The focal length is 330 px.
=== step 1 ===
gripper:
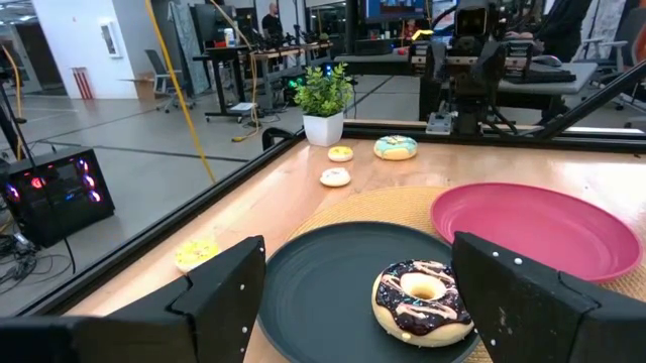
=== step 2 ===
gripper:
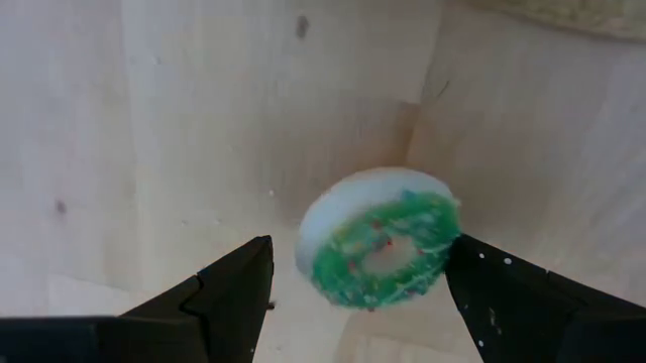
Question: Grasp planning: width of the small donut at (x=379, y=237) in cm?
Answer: about 4.6 centimeters

